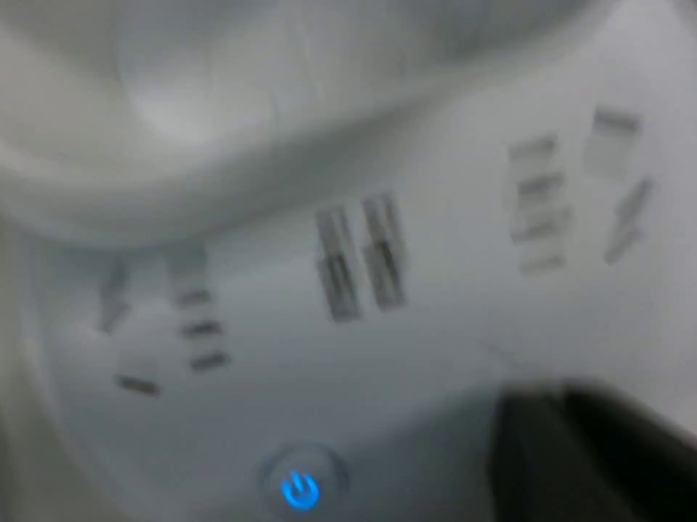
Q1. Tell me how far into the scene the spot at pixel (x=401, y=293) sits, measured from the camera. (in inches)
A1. 4.8 in

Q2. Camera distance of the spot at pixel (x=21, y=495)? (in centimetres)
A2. 15.2 cm

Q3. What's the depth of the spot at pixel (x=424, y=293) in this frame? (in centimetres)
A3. 12.2 cm

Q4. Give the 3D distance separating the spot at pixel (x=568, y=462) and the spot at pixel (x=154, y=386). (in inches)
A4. 2.9 in

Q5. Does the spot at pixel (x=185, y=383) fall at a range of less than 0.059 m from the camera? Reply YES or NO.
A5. NO

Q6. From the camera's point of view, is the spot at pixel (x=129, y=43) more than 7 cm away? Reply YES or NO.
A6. YES

